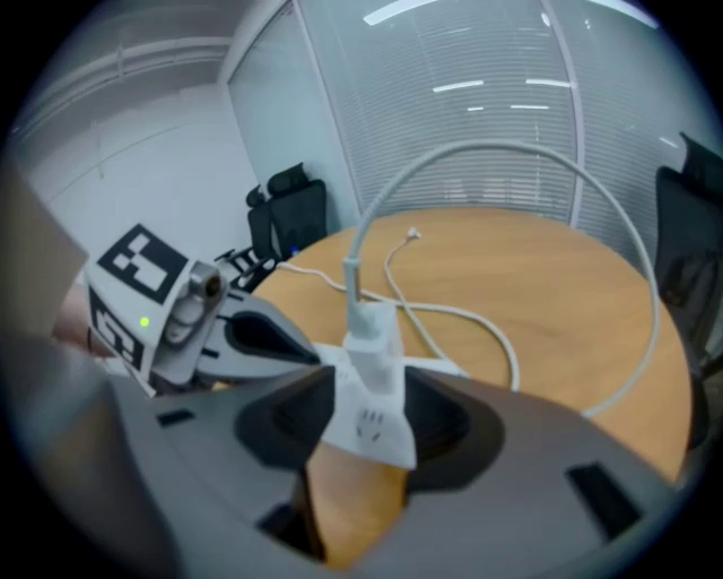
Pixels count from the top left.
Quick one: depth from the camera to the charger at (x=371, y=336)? 10.6 cm
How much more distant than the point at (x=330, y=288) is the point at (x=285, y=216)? 75.0 cm
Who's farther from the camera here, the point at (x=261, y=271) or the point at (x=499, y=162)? The point at (x=261, y=271)
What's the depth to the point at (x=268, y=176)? 124.7 cm
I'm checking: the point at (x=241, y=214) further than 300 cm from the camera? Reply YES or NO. NO
